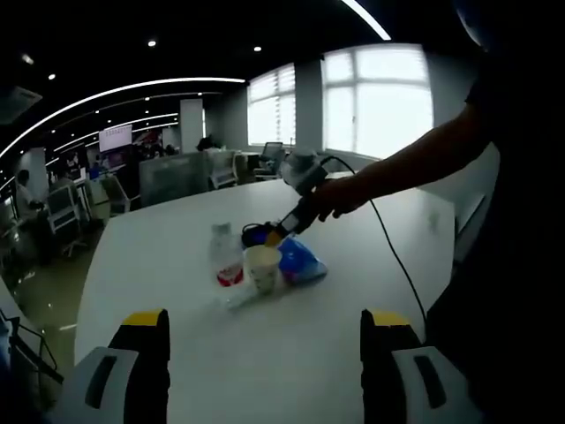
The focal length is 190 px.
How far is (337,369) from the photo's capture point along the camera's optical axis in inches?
8.48

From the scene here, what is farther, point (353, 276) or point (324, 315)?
point (353, 276)

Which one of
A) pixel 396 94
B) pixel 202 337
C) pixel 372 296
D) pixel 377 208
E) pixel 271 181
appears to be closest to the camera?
pixel 202 337

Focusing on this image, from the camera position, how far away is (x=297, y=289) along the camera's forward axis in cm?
38.1

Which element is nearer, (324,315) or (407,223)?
(324,315)

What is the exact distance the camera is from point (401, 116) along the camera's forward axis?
154.7 centimetres

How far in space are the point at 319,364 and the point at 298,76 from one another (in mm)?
3555

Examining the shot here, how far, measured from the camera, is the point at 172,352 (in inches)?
9.36

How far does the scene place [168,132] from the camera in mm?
4649

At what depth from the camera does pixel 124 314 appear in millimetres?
291

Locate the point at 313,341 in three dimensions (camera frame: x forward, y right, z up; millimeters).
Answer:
(270, 66, -197)

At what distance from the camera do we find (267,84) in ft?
10.552

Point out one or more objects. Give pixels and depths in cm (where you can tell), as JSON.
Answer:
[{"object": "paper cup", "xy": [262, 268], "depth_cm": 34.8}, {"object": "water bottle", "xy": [223, 258]}]

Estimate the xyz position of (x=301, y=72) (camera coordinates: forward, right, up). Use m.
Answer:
(2.379, 0.448, 2.568)

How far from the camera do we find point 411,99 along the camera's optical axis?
1329 millimetres

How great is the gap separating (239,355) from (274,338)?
0.068 m

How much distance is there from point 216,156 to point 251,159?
0.549 metres

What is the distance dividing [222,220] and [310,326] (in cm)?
50.5
